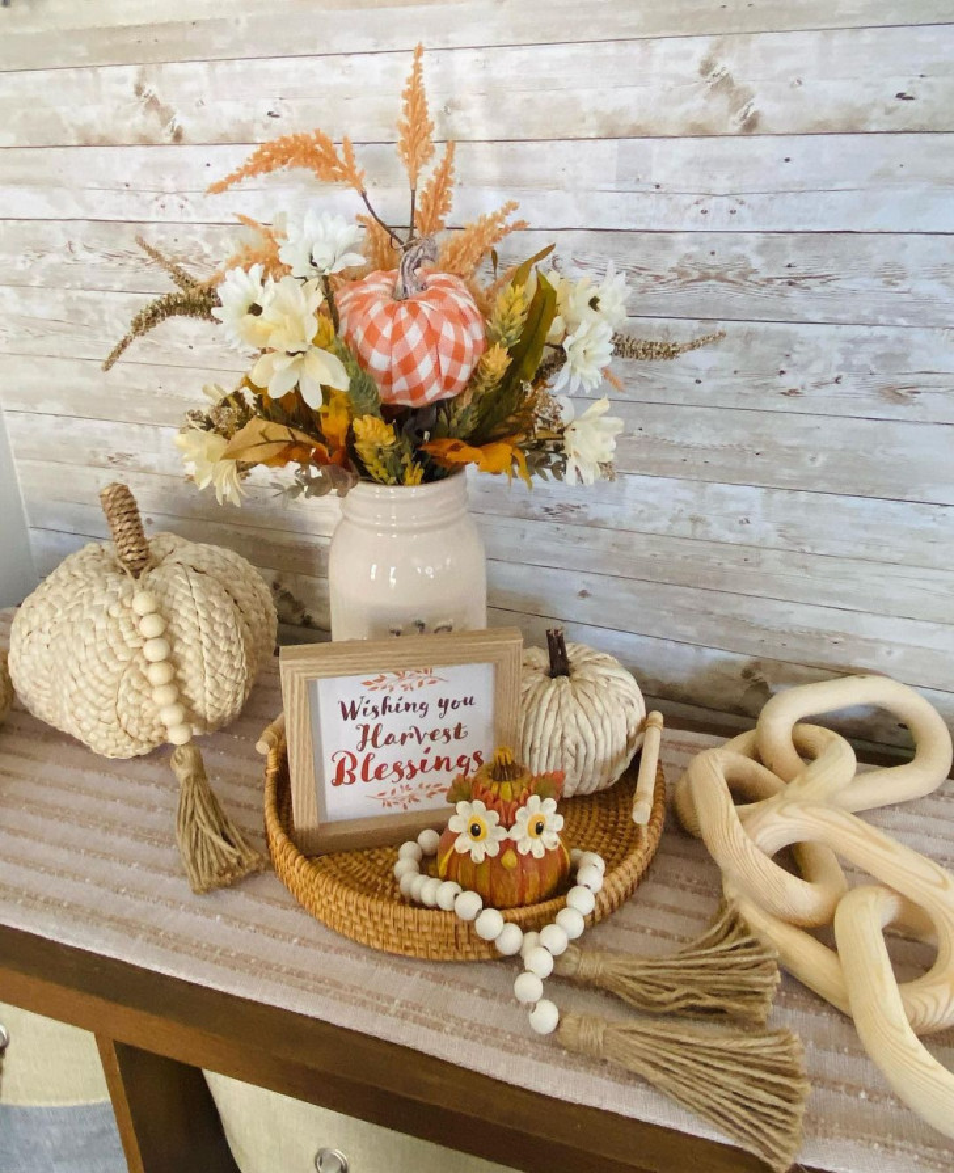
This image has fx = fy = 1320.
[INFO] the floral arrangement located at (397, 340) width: 343 millimetres
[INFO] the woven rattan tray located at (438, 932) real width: 235 millimetres
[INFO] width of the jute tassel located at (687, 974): 66 millimetres
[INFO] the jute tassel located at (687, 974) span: 129 millimetres
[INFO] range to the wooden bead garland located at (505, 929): 788 millimetres
